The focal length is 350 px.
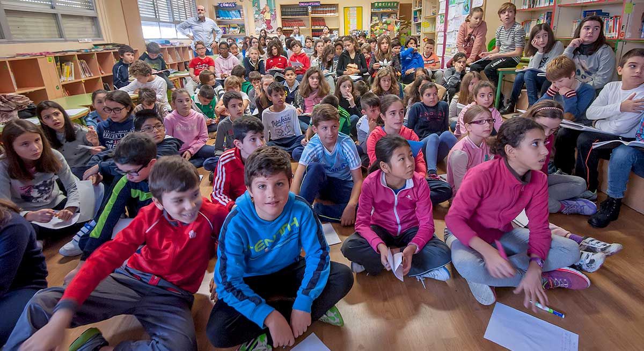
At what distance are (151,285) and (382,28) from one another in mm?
10913

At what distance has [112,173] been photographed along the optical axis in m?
2.03

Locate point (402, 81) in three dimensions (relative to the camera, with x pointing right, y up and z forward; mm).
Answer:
(1217, 1415, 5234)

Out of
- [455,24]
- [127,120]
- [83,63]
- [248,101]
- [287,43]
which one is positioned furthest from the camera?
[287,43]

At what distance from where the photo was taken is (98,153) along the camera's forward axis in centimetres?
232

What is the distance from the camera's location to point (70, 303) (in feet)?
3.37

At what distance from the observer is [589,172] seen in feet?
7.18

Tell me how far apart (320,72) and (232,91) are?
999 millimetres

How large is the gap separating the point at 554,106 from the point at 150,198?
7.28 ft

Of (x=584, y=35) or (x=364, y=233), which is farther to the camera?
(x=584, y=35)

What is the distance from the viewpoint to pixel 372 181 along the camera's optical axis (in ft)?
5.22

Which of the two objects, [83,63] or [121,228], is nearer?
[121,228]

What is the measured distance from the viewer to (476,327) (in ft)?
4.25

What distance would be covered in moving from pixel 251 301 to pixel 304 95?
2.93m

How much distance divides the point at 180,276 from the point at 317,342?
1.84ft

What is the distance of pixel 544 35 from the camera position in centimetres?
358

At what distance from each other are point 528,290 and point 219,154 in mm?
2397

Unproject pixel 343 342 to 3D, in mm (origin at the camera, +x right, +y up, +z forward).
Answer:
(79, -607, 1268)

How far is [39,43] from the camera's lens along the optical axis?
14.4ft

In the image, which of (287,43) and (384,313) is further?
(287,43)

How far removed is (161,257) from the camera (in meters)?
1.28

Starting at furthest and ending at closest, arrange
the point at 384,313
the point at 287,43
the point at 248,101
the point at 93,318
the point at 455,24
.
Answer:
the point at 287,43 > the point at 455,24 > the point at 248,101 > the point at 384,313 > the point at 93,318

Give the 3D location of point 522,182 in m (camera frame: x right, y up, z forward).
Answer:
(0.80, -0.03, 1.38)
